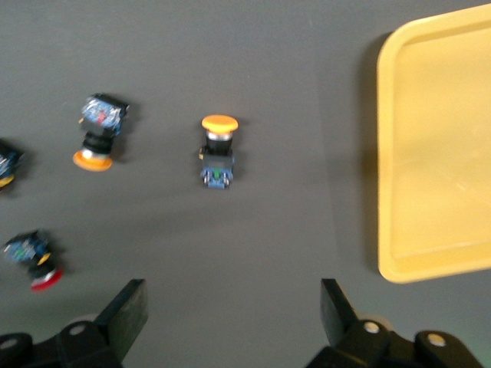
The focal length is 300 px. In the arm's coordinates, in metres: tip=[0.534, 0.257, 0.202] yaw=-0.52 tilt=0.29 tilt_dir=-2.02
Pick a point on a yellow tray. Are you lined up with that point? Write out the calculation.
Yellow tray: at (433, 73)
Where the gripper would land: (232, 171)
Gap right in the image ≈ 0.219 m
Gap up in the image ≈ 0.103 m
Image right, in the arm's axes = (cos(yaw), sin(yaw)) = (cos(-0.52), sin(-0.52)) = (0.868, -0.497)
Image up, in the arm's axes = (-sin(yaw), cos(yaw)) = (0.497, 0.868)
Move = gap right * image right + gap up * image up = 0.219 * (0.868, -0.497) + 0.103 * (0.497, 0.868) = (0.241, -0.019) m
Goal = tip + move = (0.534, 0.257) + (0.241, -0.019) = (0.775, 0.238) m
Length of the move = sqrt(0.241^2 + (-0.019)^2) = 0.242 m
Lined up (within 0.02 m)? 0.242 >= 0.02, so no
